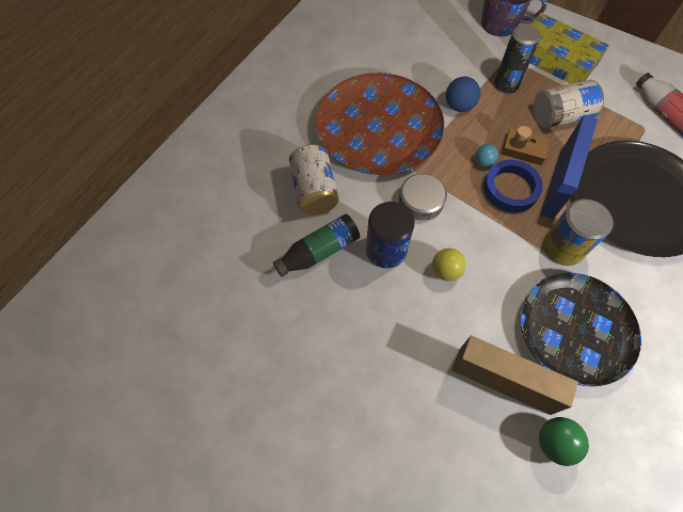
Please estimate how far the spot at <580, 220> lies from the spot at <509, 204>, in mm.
about 140 millimeters
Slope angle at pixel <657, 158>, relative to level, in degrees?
about 22°
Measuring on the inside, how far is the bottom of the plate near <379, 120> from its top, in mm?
about 23 millimeters
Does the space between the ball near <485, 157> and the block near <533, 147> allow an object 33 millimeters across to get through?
no
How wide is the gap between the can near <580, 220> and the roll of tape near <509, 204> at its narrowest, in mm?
about 57 millimeters
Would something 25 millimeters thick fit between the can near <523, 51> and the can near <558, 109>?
yes
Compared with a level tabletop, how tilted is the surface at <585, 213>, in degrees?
about 0°
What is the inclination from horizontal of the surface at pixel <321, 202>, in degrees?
about 90°
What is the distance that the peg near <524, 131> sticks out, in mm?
about 36 millimeters
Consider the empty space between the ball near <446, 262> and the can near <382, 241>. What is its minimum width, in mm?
about 46 millimeters
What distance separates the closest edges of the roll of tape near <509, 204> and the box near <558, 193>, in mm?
about 13 millimeters
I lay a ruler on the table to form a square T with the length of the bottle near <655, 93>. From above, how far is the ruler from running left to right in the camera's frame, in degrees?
about 30°
